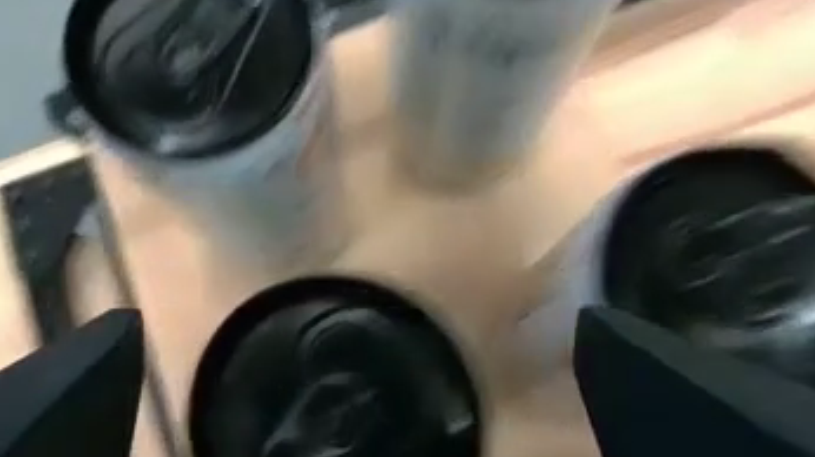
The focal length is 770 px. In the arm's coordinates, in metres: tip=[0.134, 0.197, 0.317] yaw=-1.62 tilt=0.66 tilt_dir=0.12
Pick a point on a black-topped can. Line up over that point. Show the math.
Black-topped can: at (335, 403)
Going straight down, the gripper lands at: (374, 364)
Gap right in the picture ~ -0.007 m
Gap up in the picture ~ -0.006 m
Picture right, in the arm's axes = (cos(yaw), sin(yaw)) = (cos(-1.62), sin(-1.62)) = (-0.049, -0.999)
Picture up, in the arm's axes = (-sin(yaw), cos(yaw)) = (0.999, -0.049)
Move = gap right * picture right + gap up * picture up = -0.007 * (-0.049, -0.999) + (-0.006) * (0.999, -0.049) = (-0.006, 0.007) m
Goal = tip + move = (0.134, 0.197) + (-0.006, 0.007) = (0.128, 0.204) m
Length of the move = sqrt((-0.006)**2 + 0.007**2) = 0.009 m
Lined up already (within 0.02 m)? 0.009 < 0.02, so yes
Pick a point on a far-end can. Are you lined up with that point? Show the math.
Far-end can: at (201, 88)
Going straight down, the gripper lands at: (374, 364)
Gap right in the picture ~ -0.033 m
Gap up in the picture ~ 0.055 m
Picture right, in the arm's axes = (cos(yaw), sin(yaw)) = (cos(-1.62), sin(-1.62)) = (-0.049, -0.999)
Picture up, in the arm's axes = (-sin(yaw), cos(yaw)) = (0.999, -0.049)
Move = gap right * picture right + gap up * picture up = -0.033 * (-0.049, -0.999) + 0.055 * (0.999, -0.049) = (0.057, 0.030) m
Goal = tip + move = (0.134, 0.197) + (0.057, 0.030) = (0.191, 0.227) m
Length of the move = sqrt(0.057**2 + 0.030**2) = 0.064 m
Lined up (within 0.02 m)? 0.064 >= 0.02, so no
